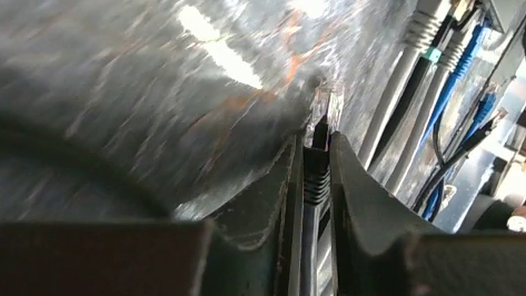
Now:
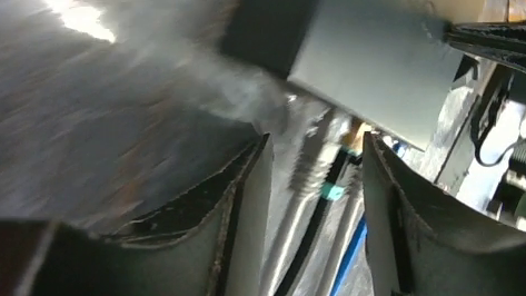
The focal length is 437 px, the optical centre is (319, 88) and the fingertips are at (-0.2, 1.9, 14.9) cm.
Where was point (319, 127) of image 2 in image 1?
out of view
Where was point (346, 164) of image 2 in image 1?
[448, 28]
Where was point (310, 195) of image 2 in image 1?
[420, 50]
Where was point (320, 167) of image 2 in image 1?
[433, 23]
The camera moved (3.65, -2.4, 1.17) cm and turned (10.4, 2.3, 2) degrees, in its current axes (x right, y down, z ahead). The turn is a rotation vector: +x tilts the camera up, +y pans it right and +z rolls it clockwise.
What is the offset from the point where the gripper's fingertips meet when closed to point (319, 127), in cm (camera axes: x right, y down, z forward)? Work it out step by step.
Match in image 1: out of view, so can't triangulate
Depth by eye ≈ 16.0 cm
Right of the camera = (x - centre x) * depth / focal length = (319 - 319) * 16.0 / 437 = 0.0 cm
Down from the camera = (y - centre y) * depth / focal length = (127 - 88) * 16.0 / 437 = 1.4 cm
From the fingertips = (right, down, depth) - fingertips = (0.0, 1.4, 16.0) - (-0.2, 1.9, 14.9) = (0.2, -0.5, 1.1) cm
Between the fingers? maybe
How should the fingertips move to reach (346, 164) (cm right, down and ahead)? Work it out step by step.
Match in image 1: (448, 28)
Lens distortion: small
Corrected for the turn = (448, 28) rotated by (-10.4, -2.3, -2) degrees = (427, 104)
Shift in x = 427 - 346 = 81 px
Pixels from centre = 427 - 319 = 108 px
Depth = (focal length * move right - pixels from centre * move ahead) / shift = (437 * 3.65 - 108 * 1.17) / 81 = (1595.05 - 126.36) / 81 = 1468.69 / 81 = 18.1 cm
Right of the camera = (x - centre x) * depth / focal length = (346 - 319) * 18.1 / 437 = 1.1 cm
Down from the camera = (y - centre y) * depth / focal length = (164 - 88) * 18.1 / 437 = 3.1 cm
From the fingertips = (right, down, depth) - fingertips = (1.1, 3.1, 18.1) - (-0.2, 1.9, 14.9) = (1.3, 1.2, 3.2) cm
Between the fingers? no
